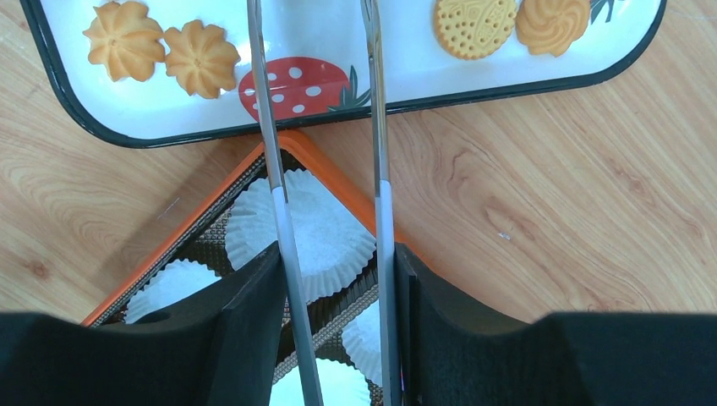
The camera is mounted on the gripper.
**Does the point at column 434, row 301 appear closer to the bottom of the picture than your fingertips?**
Yes

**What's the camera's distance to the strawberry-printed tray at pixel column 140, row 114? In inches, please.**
8.6 inches

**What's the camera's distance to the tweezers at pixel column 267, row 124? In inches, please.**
5.8 inches

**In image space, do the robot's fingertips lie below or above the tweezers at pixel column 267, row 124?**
Below

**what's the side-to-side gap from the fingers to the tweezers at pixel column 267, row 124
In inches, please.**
Left 1.2 inches

